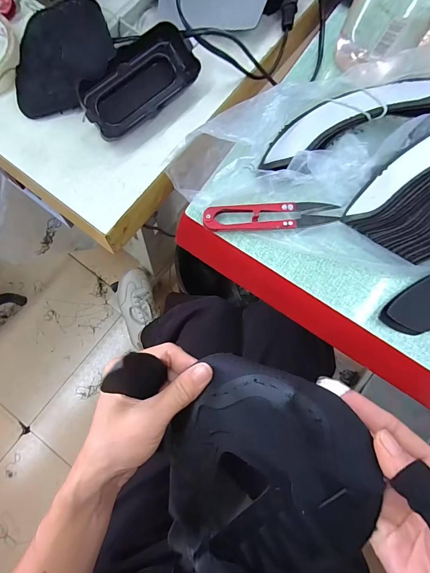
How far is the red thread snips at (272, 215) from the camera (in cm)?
28.3
